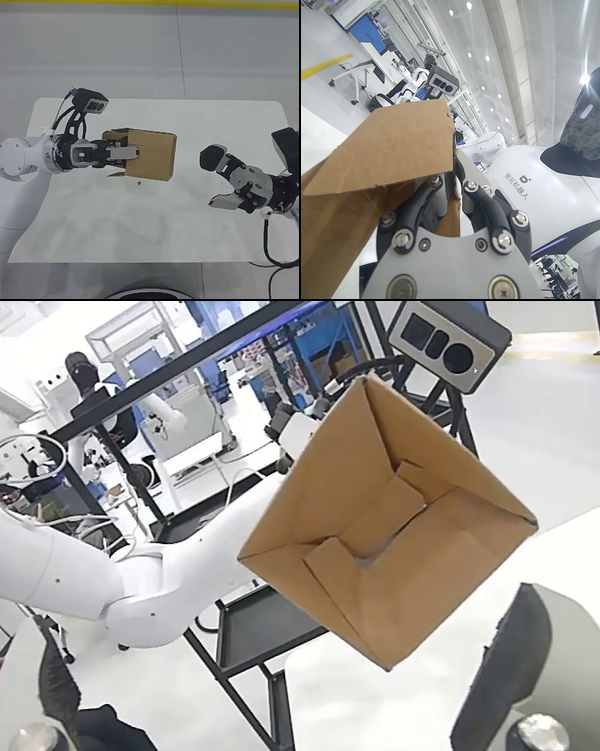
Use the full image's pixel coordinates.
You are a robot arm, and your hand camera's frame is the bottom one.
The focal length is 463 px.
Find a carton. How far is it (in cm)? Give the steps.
Pixel: (379, 523)
Endpoints: (316, 619), (456, 441)
Size in pixels = √((456 − 316)² + (619 − 441)²) = 226 px
Real size ≈ 9.0 cm
Distance = focal length × real size / size in pixels = 463 × 9.0 / 226 = 18.4 cm
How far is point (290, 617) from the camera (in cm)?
123.4
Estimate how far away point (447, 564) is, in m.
0.19
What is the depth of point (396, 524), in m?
0.20
